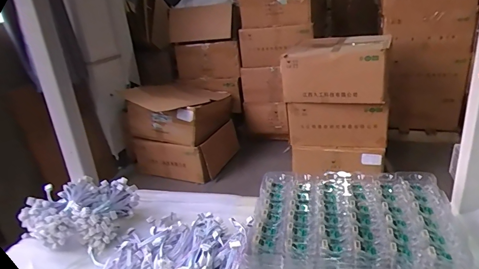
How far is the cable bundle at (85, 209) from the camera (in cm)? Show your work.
Edge pixels: (20, 210), (132, 213)
True size ≈ 20.6 cm
Apparent size = √((132 − 20)² + (213 − 210)²) = 112 px
Focal length ≈ 350 px
Distance from the camera = focal length × true size ÷ apparent size = 350 × 20.6 ÷ 112 = 64.4 cm
